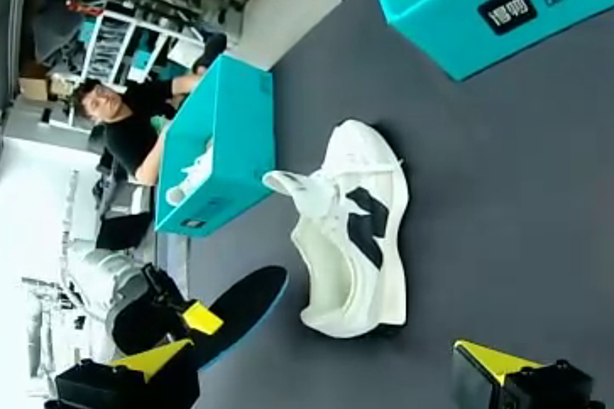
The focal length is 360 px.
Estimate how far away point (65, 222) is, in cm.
332.7
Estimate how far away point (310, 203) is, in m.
0.38
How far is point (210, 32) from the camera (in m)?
3.07
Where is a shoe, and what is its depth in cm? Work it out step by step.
Location: (354, 200)
Edge pixels: (295, 244), (401, 215)
Size in the image = √((401 − 295)² + (244 − 215)²) = 110 px
Real size ≈ 13.6 cm
Depth = focal length × real size ÷ size in the image = 360 × 13.6 ÷ 110 = 44.5 cm
